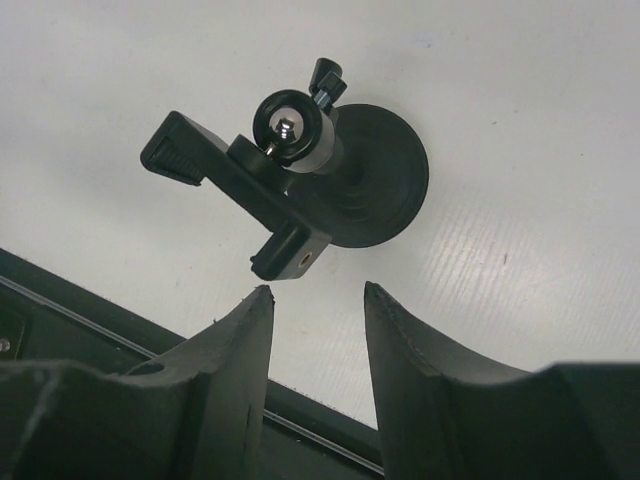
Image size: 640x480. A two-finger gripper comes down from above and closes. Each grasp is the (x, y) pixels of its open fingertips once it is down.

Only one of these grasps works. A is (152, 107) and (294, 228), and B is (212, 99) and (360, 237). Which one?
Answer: B

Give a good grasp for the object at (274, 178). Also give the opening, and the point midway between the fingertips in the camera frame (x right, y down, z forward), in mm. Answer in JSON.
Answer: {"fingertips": [[208, 98], [357, 242]], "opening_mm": 90, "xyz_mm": [-17, -32, 162]}

